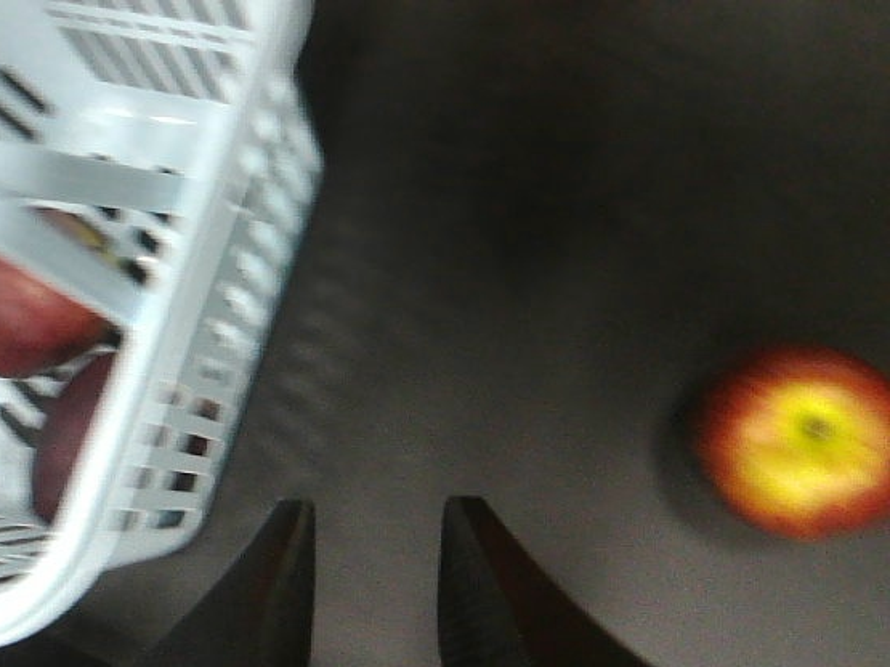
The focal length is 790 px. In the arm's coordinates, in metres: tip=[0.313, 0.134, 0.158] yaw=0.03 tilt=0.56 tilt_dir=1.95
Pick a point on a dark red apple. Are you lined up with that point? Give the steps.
Dark red apple: at (68, 417)
Where the gripper would land: (482, 513)
Offset right in the image ≈ -0.170 m
Offset up in the image ≈ 0.038 m
Image right, in the arm's axes = (cos(yaw), sin(yaw)) = (cos(0.03), sin(0.03)) = (1.000, 0.030)
Image up, in the arm's axes = (-sin(yaw), cos(yaw)) = (-0.030, 1.000)
Move = offset right · image right + offset up · image up = -0.170 · (1.000, 0.030) + 0.038 · (-0.030, 1.000) = (-0.171, 0.033) m
Goal = tip + move = (0.313, 0.134) + (-0.171, 0.033) = (0.142, 0.167) m
Length of the move = √((-0.171)² + 0.033²) = 0.174 m
Lined up (within 0.02 m)? 0.174 ≥ 0.02, so no
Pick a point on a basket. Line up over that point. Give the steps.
Basket: at (146, 119)
Where the gripper would land: (482, 513)
Offset right in the image ≈ -0.182 m
Offset up in the image ≈ 0.207 m
Image right, in the arm's axes = (cos(yaw), sin(yaw)) = (cos(0.03), sin(0.03)) = (1.000, 0.030)
Image up, in the arm's axes = (-sin(yaw), cos(yaw)) = (-0.030, 1.000)
Move = offset right · image right + offset up · image up = -0.182 · (1.000, 0.030) + 0.207 · (-0.030, 1.000) = (-0.188, 0.202) m
Goal = tip + move = (0.313, 0.134) + (-0.188, 0.202) = (0.125, 0.336) m
Length of the move = √((-0.188)² + 0.202²) = 0.276 m
Lined up before the move (within 0.02 m)? 0.276 ≥ 0.02, so no
